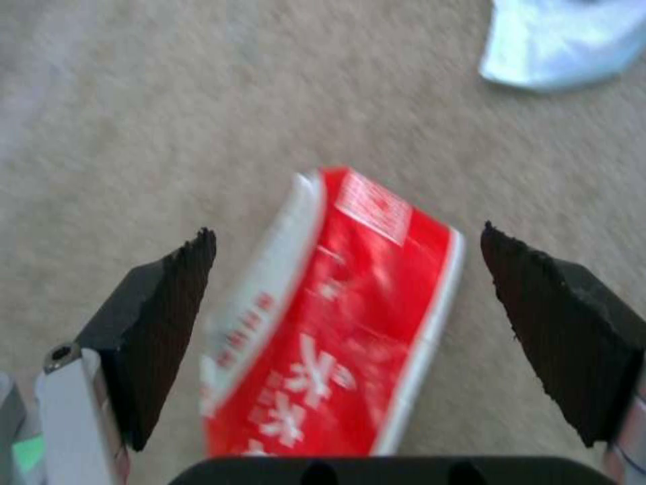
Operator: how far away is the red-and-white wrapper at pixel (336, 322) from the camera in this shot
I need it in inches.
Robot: About 7 inches
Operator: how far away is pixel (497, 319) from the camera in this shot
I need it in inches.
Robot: About 7 inches
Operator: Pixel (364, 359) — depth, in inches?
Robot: About 6 inches
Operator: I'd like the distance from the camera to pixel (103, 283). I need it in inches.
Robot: About 10 inches
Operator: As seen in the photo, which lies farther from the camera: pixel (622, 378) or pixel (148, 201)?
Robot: Pixel (148, 201)
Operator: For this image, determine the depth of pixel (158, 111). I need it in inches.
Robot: About 12 inches
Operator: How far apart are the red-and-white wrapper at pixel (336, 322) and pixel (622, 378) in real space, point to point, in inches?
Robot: About 4 inches
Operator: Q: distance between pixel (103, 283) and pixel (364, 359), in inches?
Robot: About 8 inches
